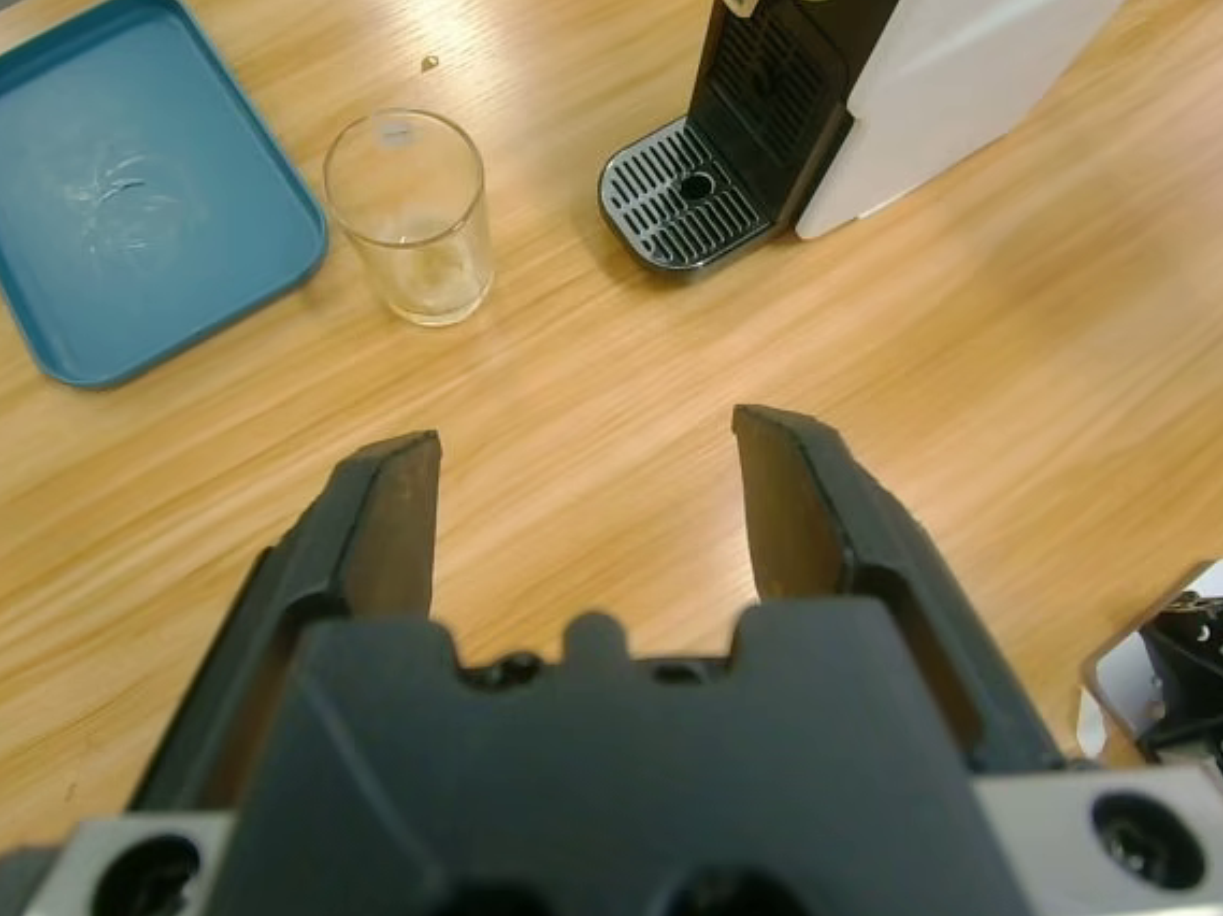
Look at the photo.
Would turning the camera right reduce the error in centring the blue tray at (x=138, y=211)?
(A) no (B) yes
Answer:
(A)
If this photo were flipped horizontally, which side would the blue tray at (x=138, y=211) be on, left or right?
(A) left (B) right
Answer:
(B)
